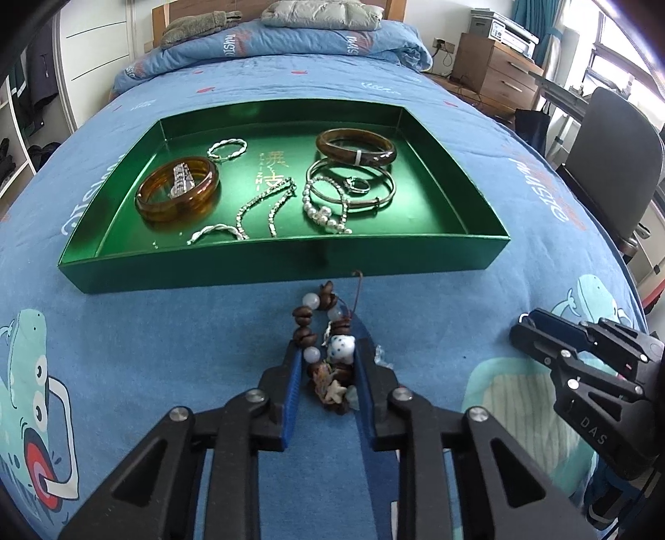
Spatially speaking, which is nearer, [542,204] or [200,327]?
[200,327]

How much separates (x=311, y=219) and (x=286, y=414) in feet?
0.416

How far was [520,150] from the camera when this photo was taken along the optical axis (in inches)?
13.98

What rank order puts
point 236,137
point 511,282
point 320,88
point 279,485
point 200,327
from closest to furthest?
point 279,485 < point 200,327 < point 511,282 < point 236,137 < point 320,88

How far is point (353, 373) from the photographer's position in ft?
0.336

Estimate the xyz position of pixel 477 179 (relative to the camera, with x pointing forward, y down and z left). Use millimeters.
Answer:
(234, -112, -166)

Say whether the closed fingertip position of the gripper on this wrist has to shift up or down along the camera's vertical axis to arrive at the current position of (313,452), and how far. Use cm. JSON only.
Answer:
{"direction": "down", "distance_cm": 4.3}

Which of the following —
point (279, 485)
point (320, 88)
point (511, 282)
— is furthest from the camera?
point (320, 88)

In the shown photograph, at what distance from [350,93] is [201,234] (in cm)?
42.2

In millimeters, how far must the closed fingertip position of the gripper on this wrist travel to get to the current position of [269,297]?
41

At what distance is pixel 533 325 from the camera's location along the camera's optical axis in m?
0.130

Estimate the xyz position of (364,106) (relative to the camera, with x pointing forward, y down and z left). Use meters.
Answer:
(0.244, -0.200, -0.041)

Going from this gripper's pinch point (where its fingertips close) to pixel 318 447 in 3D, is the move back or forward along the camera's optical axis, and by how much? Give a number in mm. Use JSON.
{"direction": "back", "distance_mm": 33}

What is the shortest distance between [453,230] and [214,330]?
0.176 m

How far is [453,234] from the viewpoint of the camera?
0.126 metres

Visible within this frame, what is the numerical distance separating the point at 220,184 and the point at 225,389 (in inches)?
6.11

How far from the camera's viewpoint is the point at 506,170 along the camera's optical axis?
266mm

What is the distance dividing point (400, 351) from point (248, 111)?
28.1 centimetres

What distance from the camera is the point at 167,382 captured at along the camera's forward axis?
0.347 feet

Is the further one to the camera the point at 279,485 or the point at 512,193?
the point at 512,193

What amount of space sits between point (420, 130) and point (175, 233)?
246 millimetres

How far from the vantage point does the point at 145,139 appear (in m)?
0.188

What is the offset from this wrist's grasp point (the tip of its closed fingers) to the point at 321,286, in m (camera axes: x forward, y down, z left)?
(0.000, -0.031, 0.004)

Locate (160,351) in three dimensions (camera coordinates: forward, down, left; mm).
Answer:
(113, 39, 92)

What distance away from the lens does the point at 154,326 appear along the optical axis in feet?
0.393

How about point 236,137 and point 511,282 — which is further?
point 236,137

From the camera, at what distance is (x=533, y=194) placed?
0.793ft
